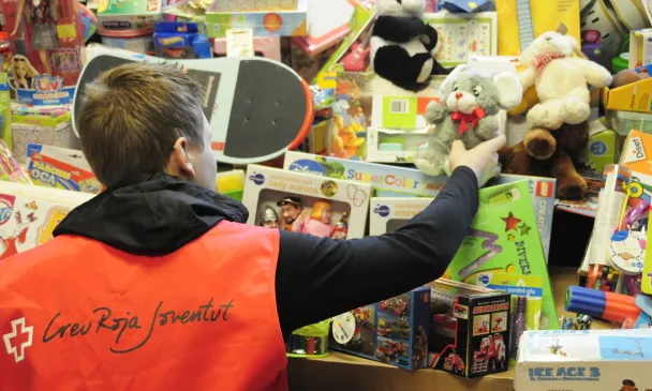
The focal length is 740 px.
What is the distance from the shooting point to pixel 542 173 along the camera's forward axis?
1.62 m

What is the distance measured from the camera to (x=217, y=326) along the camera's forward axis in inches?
37.4

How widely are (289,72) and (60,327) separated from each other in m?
0.96

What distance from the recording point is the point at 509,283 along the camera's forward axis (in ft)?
4.45

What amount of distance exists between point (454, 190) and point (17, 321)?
70cm

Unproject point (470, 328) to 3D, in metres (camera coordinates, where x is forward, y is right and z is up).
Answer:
(1.24, 0.24, -0.22)

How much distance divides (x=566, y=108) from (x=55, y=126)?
1.24 m

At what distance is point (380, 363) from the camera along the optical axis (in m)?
1.33

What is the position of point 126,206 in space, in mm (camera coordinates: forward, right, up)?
(955, -260, -14)

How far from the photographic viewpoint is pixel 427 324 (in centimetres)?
129

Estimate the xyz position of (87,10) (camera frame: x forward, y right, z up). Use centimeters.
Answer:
(206, -67, 52)

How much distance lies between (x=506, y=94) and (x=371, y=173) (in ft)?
1.05

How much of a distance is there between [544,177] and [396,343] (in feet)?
1.74

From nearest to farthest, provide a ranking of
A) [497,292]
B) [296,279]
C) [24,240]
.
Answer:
[296,279] → [497,292] → [24,240]

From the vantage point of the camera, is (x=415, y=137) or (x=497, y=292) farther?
(x=415, y=137)

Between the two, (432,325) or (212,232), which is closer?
(212,232)

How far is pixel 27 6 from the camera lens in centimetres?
197

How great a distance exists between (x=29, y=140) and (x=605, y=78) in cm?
141

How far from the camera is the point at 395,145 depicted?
1.69 metres

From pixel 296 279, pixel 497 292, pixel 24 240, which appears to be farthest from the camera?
pixel 24 240

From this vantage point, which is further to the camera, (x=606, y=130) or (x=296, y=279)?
(x=606, y=130)

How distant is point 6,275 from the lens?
0.98 metres

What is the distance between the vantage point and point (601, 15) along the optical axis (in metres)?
1.79
